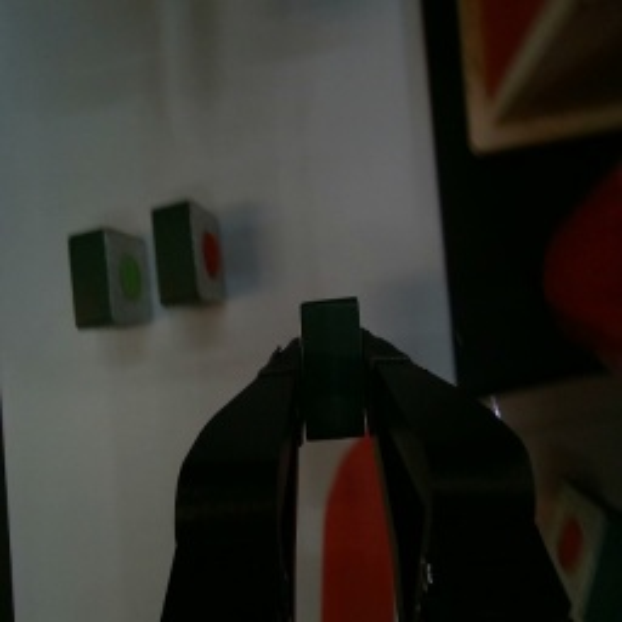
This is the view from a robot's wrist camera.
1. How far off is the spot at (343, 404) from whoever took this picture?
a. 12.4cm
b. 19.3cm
a. 12.4cm
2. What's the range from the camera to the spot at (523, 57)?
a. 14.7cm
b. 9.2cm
a. 14.7cm
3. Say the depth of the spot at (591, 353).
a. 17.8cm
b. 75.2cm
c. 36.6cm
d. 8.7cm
a. 17.8cm
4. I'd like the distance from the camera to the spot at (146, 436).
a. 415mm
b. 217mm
b. 217mm
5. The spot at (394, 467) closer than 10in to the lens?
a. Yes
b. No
a. Yes
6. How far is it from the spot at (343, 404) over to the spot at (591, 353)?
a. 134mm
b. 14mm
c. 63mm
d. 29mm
a. 134mm
